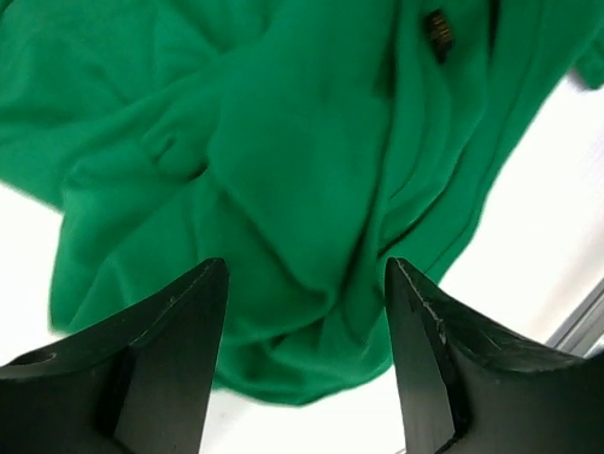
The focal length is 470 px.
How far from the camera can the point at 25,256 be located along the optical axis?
0.792 feet

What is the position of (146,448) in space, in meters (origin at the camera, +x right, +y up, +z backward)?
(-0.028, -0.040, -0.086)

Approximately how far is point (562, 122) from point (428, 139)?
0.400 feet

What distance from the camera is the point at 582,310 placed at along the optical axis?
0.286m

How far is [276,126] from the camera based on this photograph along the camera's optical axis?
167mm

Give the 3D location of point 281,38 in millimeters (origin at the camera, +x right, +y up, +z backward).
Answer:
(-7, 68, -169)

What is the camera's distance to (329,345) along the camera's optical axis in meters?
0.181

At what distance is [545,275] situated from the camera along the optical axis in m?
0.276

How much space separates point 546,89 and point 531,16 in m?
0.034

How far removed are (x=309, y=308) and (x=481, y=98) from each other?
0.355 feet

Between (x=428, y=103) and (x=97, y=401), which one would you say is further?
(x=428, y=103)

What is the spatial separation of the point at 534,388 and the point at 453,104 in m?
0.155

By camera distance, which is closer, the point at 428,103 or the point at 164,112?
the point at 428,103

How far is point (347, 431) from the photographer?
0.294m

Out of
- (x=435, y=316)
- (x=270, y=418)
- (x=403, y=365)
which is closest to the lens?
(x=435, y=316)

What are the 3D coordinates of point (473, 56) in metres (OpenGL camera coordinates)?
(0.070, 0.069, -0.187)

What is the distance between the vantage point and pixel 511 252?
0.269 metres

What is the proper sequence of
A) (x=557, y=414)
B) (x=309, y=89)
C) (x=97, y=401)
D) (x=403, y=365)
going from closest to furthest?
(x=557, y=414)
(x=97, y=401)
(x=403, y=365)
(x=309, y=89)

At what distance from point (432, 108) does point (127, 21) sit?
5.30 inches

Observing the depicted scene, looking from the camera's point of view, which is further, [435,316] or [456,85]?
[456,85]

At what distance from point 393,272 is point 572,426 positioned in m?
0.088

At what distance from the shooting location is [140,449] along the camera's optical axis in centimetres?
8.3

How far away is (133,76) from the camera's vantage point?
0.688ft
